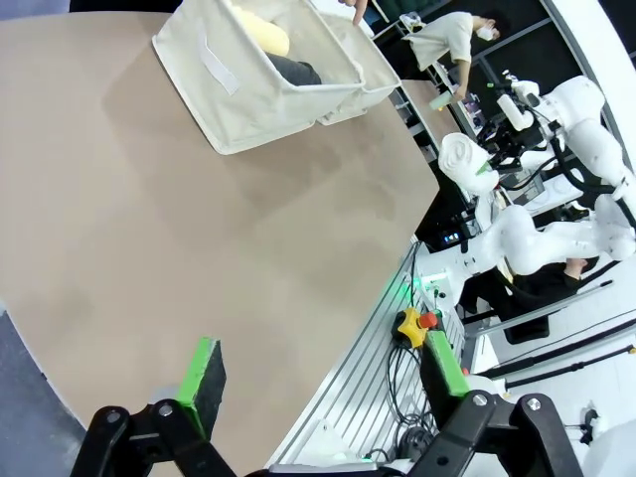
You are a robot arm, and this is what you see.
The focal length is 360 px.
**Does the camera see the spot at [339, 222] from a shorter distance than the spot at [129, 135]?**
no

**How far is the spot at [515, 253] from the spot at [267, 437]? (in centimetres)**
84.8 centimetres

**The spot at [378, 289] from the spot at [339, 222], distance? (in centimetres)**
13.7 centimetres

